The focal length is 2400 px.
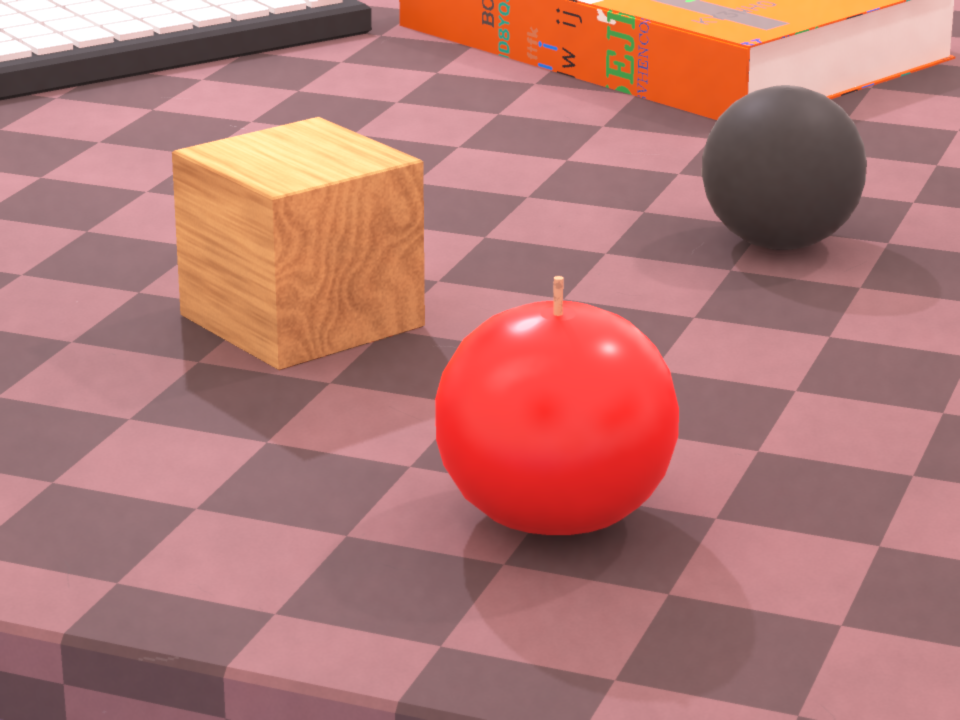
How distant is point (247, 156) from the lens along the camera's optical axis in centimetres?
75.4

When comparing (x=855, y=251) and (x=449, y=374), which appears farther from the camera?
(x=855, y=251)

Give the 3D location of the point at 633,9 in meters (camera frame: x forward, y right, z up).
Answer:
(0.998, 0.064, 0.146)

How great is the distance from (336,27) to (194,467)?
43.4cm

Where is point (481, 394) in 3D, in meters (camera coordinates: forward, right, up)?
(0.615, 0.000, -0.009)

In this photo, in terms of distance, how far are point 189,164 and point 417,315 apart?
8.7 centimetres

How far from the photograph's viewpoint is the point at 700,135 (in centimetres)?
95.3

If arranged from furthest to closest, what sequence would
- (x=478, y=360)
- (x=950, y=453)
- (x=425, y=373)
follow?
(x=425, y=373) > (x=950, y=453) > (x=478, y=360)

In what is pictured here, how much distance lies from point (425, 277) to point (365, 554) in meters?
0.20

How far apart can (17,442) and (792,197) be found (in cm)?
27.4

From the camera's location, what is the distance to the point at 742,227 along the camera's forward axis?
820 millimetres

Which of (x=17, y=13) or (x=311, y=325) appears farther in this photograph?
(x=17, y=13)

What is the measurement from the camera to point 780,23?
97.9 centimetres

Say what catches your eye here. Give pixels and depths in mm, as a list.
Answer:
- block [300, 240]: 730 mm

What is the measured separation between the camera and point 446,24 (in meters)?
1.07

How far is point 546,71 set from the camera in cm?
103.3

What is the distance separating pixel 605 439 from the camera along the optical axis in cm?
61.0

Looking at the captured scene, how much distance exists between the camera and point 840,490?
0.67 m
